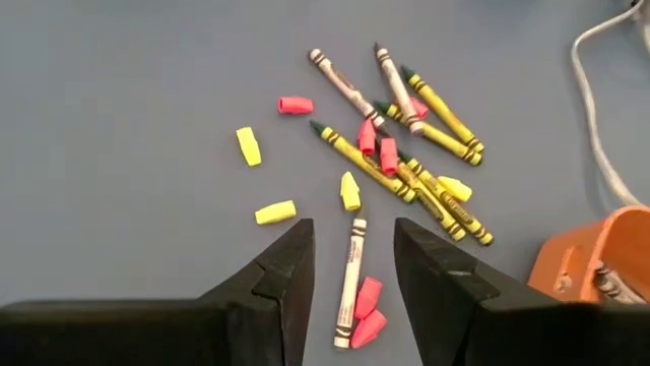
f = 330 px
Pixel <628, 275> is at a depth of 233 mm.
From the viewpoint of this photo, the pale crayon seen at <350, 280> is 203 mm away.
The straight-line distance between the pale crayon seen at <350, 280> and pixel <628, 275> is 201 mm.
